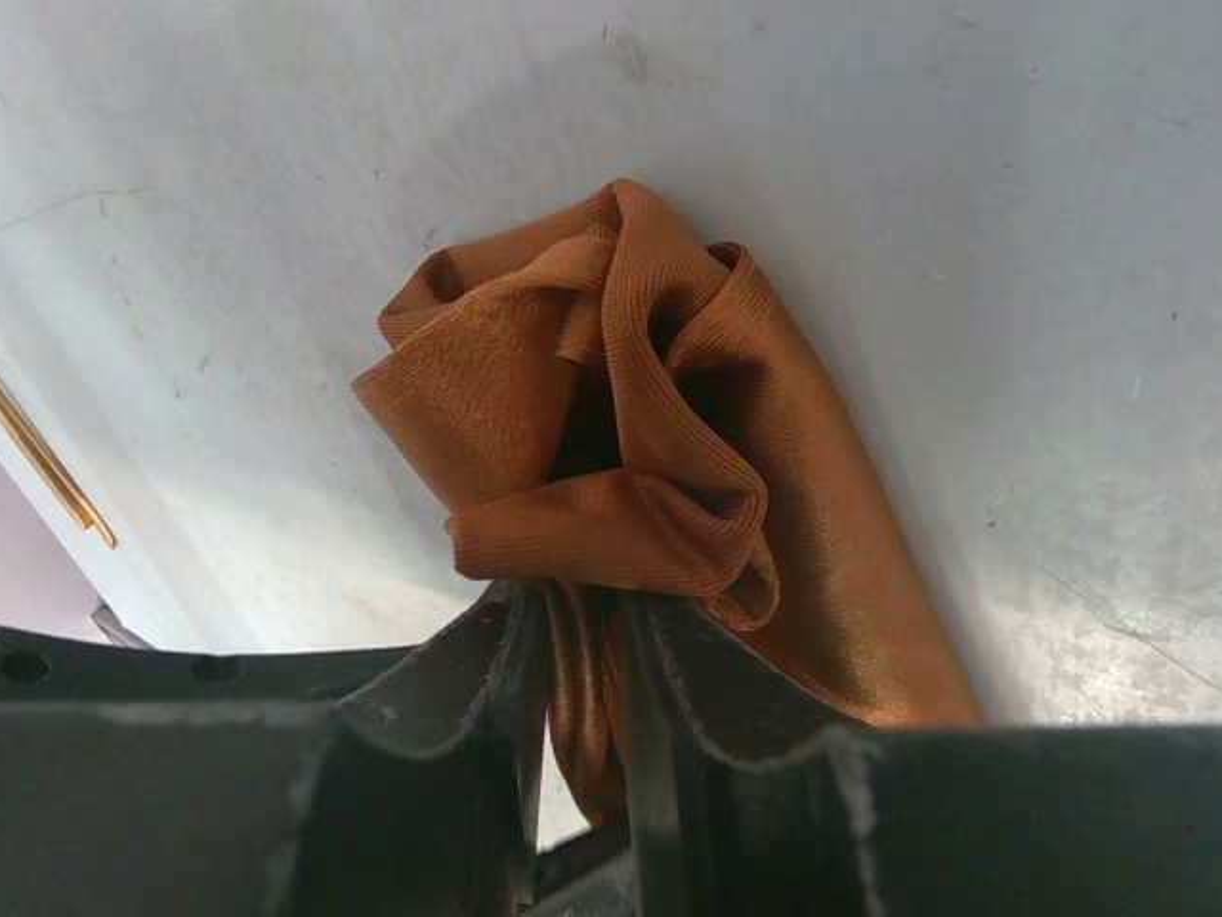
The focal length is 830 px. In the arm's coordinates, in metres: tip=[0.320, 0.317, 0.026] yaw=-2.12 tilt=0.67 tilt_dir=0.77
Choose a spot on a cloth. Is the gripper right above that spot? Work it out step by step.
Cloth: at (583, 297)
Spot straight below the gripper: (626, 510)
Gap right in the picture ≈ 0.001 m
Gap up in the picture ≈ 0.054 m
Picture right, in the arm's axes = (cos(yaw), sin(yaw)) = (cos(-2.12), sin(-2.12)) = (-0.522, -0.853)
Picture up, in the arm's axes = (-sin(yaw), cos(yaw)) = (0.853, -0.522)
Move = gap right × picture right + gap up × picture up = 0.001 × (-0.522, -0.853) + 0.054 × (0.853, -0.522) = (0.046, -0.029) m
Target = tip + move = (0.320, 0.317) + (0.046, -0.029) = (0.366, 0.288) m
Length of the move = √(0.046² + (-0.029)²) = 0.054 m
Lined up (within 0.02 m)? 0.054 ≥ 0.02, so no
